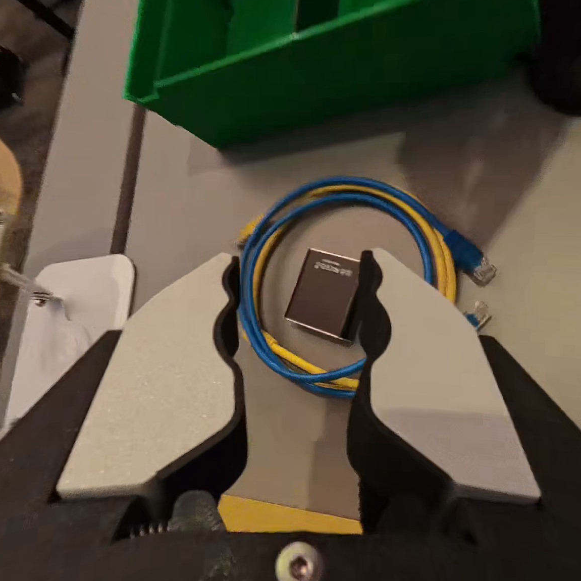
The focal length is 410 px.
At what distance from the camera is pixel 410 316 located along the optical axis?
0.318 feet

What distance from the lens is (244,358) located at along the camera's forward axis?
0.338 metres

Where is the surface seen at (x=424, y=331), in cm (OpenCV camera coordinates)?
(3.1, 0.9, 9.3)

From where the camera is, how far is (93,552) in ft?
0.180

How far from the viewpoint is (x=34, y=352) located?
46.4cm

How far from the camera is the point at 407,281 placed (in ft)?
0.363

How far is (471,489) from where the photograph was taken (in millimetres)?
62

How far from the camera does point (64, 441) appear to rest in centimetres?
7.0

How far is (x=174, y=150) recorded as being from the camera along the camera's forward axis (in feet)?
1.439

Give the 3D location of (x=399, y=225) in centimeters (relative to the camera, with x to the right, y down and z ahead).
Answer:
(8.2, -4.9, 30.0)

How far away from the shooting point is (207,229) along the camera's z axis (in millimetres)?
390

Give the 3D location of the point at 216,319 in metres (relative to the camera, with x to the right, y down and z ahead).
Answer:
(-0.017, 0.007, 0.097)
